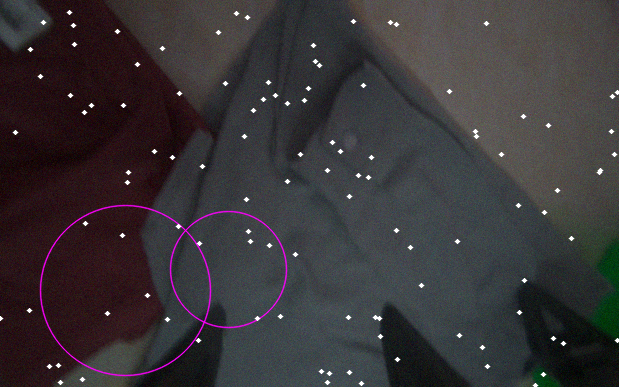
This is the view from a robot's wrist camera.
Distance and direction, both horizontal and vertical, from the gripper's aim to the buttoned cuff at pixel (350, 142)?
3.9 cm to the right and 4.6 cm up.

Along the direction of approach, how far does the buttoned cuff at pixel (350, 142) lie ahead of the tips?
Approx. 10.3 cm.

